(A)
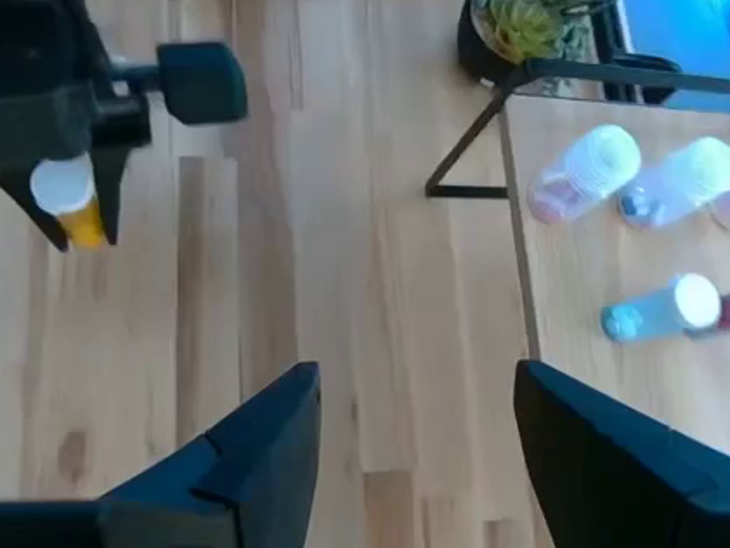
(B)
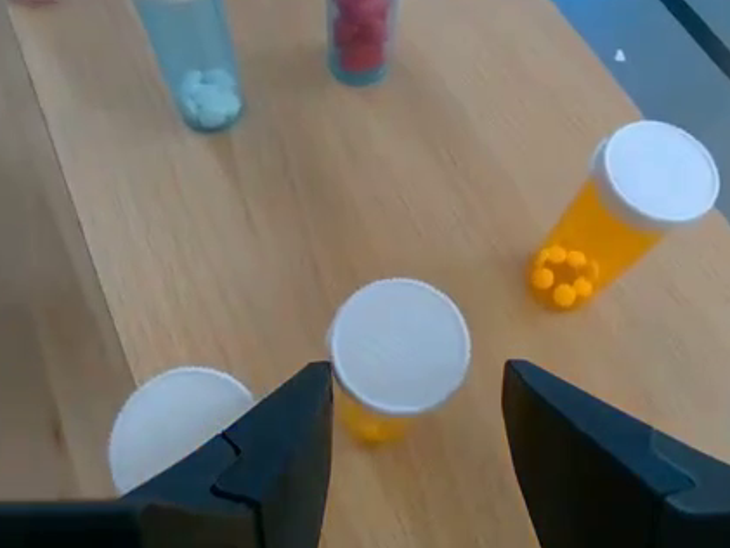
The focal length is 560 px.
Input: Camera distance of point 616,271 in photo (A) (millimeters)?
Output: Looks like 335 millimeters.
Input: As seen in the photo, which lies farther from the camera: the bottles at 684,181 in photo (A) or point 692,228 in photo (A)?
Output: Point 692,228 in photo (A) is further away.
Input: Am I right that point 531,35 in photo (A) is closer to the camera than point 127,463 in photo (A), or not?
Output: no
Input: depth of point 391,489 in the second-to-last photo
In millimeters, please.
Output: 413 millimeters, roughly.
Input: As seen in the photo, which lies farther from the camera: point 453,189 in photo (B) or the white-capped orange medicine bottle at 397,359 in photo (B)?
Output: Point 453,189 in photo (B) is further away.
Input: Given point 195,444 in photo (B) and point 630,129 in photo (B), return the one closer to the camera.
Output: That's point 195,444 in photo (B).
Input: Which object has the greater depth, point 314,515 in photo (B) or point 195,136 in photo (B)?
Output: I think point 195,136 in photo (B).
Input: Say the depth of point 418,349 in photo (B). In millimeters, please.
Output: About 101 millimeters from the camera.
